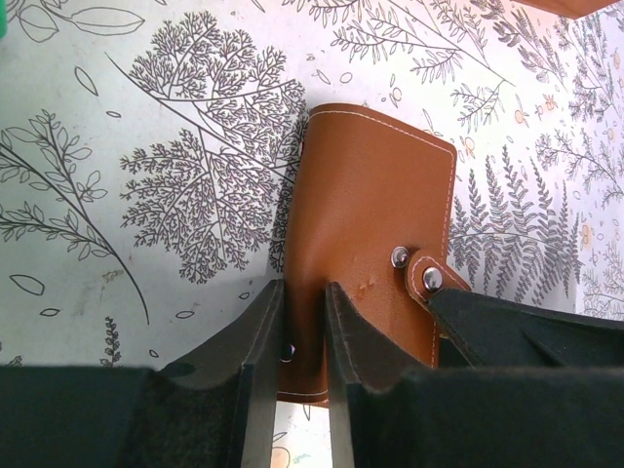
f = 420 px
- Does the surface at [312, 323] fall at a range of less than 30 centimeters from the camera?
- Yes.
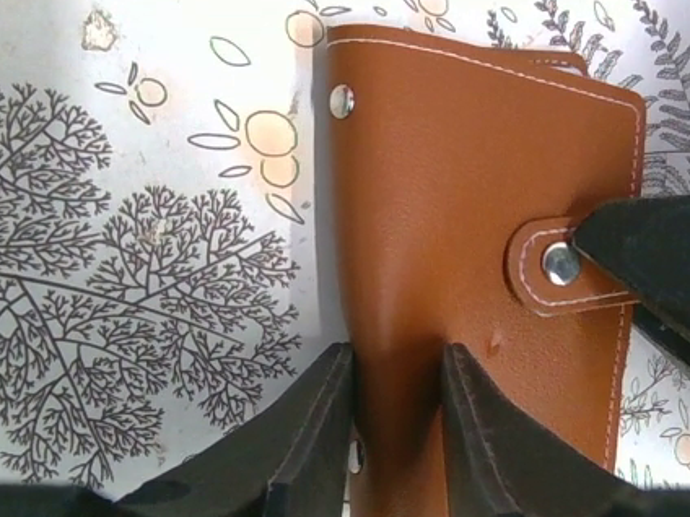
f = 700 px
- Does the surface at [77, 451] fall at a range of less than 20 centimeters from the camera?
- Yes.
